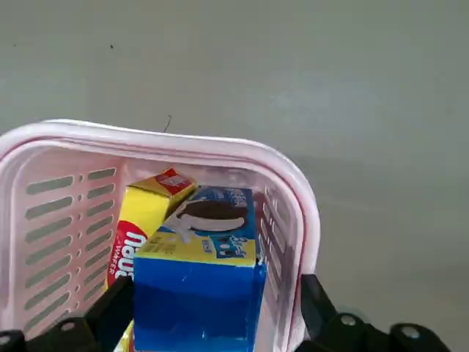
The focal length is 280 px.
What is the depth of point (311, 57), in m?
0.29
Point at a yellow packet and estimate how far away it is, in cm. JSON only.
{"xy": [139, 227], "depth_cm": 22.2}
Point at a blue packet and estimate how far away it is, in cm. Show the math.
Pixel: (197, 292)
Endpoints: (134, 268), (265, 268)
Size in the image = 265 - 134 = 131 px
Actual size ≈ 6.4 cm
Depth = focal length · actual size / size in the image = 280 · 6.4 / 131 = 13.7 cm
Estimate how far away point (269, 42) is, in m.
0.28
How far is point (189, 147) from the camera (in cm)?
15.0
